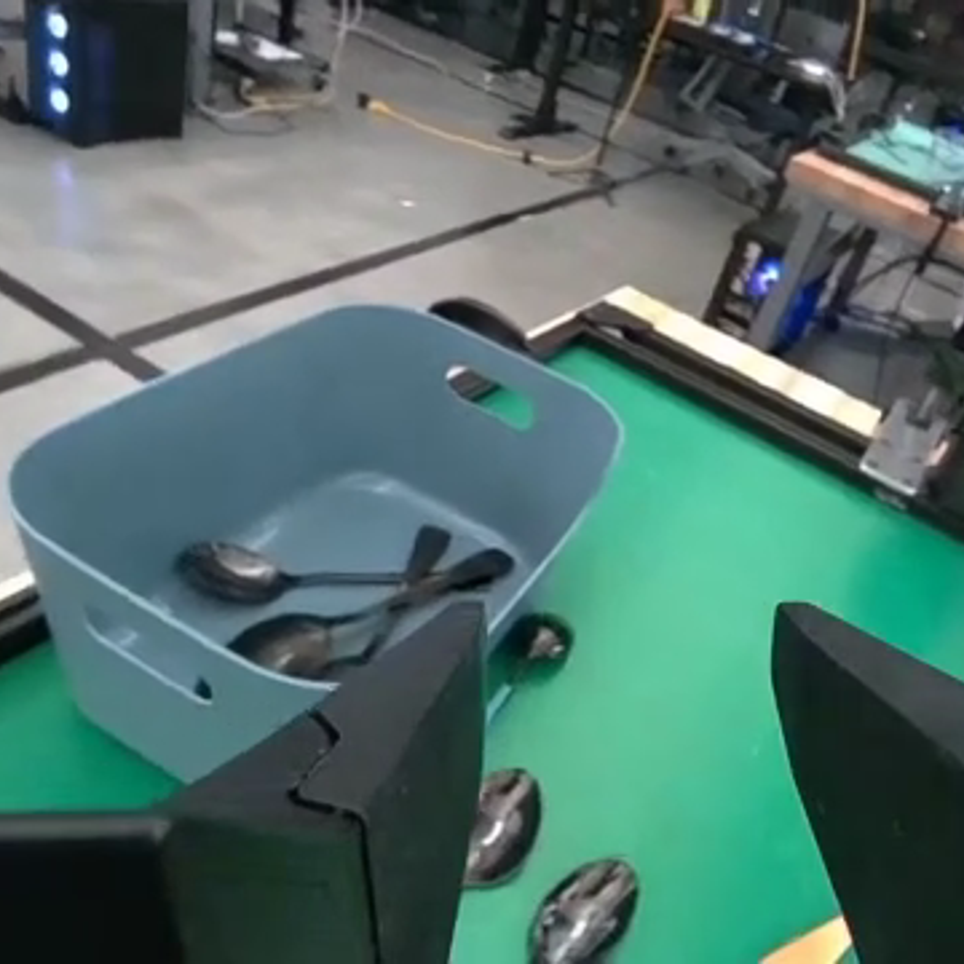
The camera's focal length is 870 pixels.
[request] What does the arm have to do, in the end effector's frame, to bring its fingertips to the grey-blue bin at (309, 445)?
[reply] 156 mm to the left, 95 mm down, 395 mm forward
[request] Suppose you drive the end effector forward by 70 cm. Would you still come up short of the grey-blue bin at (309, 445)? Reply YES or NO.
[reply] NO
